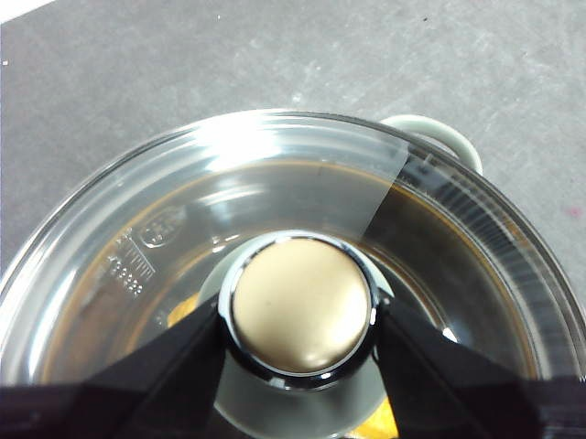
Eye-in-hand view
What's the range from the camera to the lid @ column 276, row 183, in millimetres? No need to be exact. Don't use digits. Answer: two hundred twenty millimetres
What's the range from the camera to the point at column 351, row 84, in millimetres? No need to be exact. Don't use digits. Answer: four hundred fourteen millimetres
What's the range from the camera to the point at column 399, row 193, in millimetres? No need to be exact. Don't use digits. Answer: two hundred seventeen millimetres
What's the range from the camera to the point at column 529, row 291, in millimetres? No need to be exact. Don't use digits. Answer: one hundred ninety millimetres
